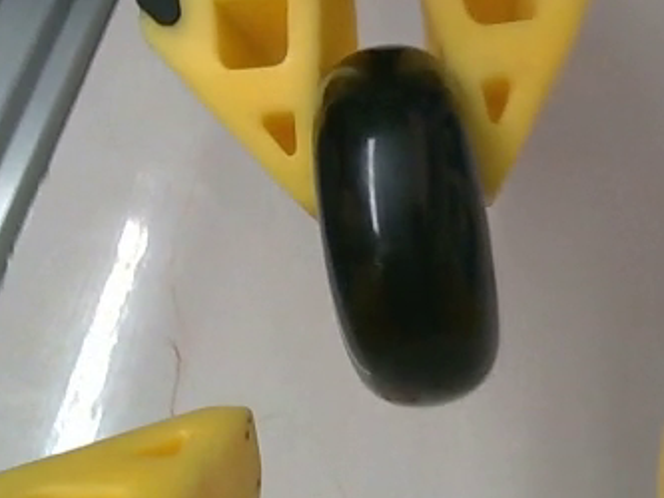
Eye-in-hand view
In this image, the depth of the spot at (659, 58) is roughly 31.3cm.
The z-distance from the camera to the spot at (28, 451) is 25.7cm.
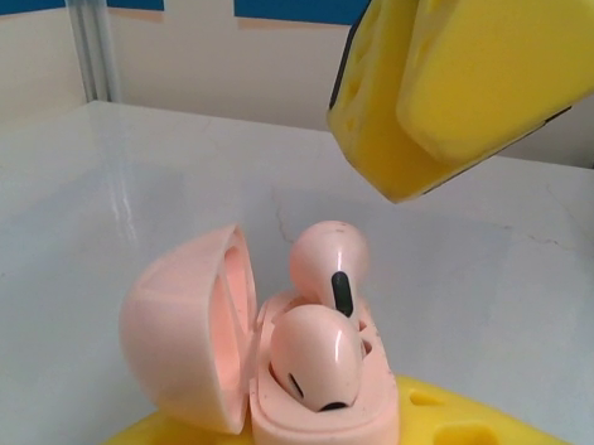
In this image, the depth of the spot at (72, 153) is roughly 57.2cm.
The z-distance from the camera to the spot at (438, 402) is 7.7cm.
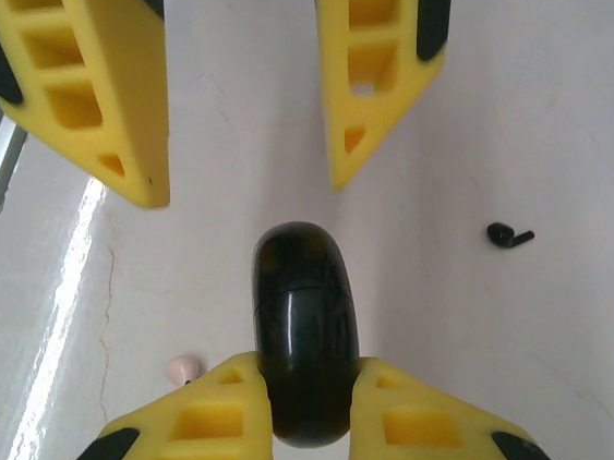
In this image, the depth of the spot at (443, 221) is roughly 27.3cm.
The z-distance from the camera to the spot at (225, 251) is 24.6cm.
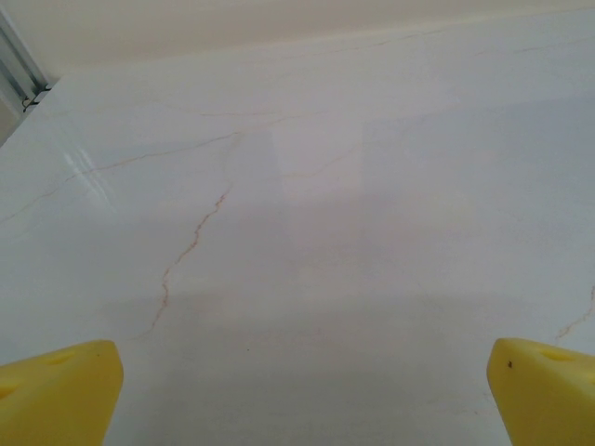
In this image, the depth of the spot at (487, 353) is roughly 15.5cm.
The z-distance from the camera to the spot at (355, 387) is 15.1cm.
